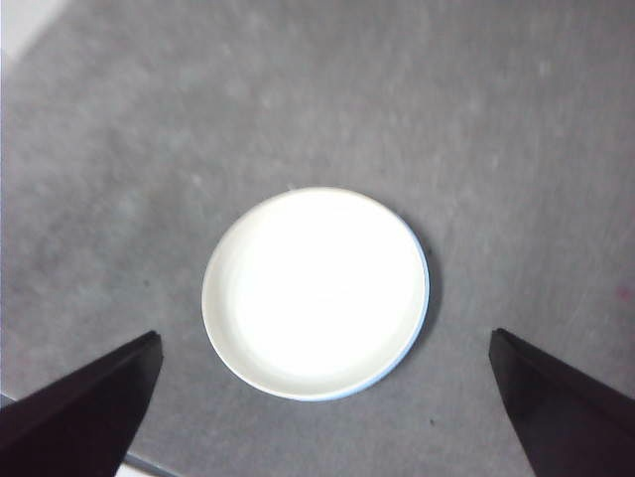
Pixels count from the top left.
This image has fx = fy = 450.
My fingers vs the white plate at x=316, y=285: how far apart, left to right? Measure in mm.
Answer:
9 millimeters left
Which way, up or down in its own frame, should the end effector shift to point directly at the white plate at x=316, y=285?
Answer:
down
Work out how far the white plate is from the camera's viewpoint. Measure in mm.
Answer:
430 millimeters
